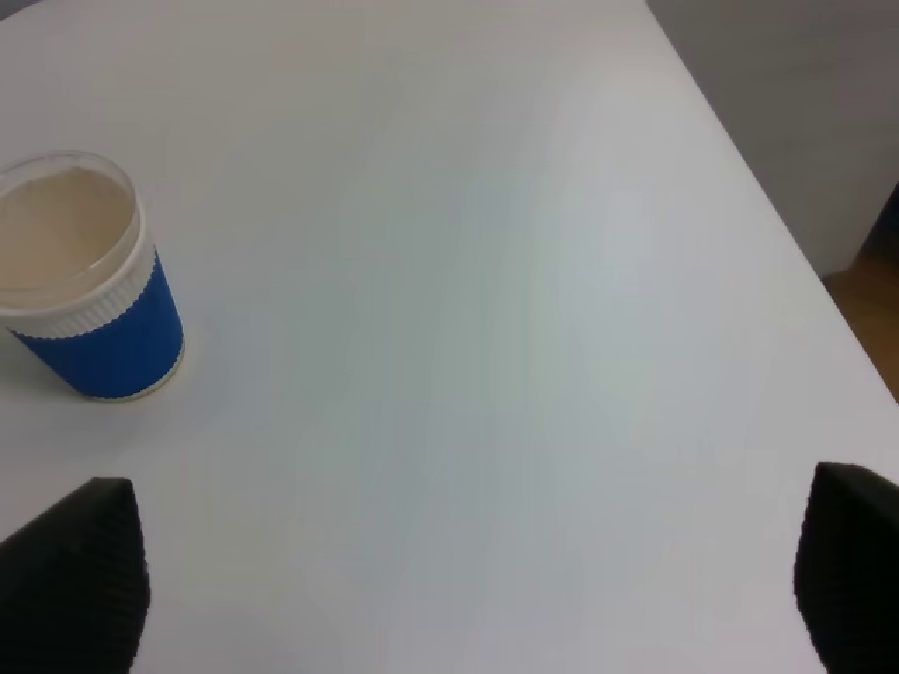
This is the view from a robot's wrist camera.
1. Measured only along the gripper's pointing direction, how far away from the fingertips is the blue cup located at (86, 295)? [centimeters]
Approximately 21.7 centimeters.
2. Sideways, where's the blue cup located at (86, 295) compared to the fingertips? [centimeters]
Roughly 14.5 centimeters left.
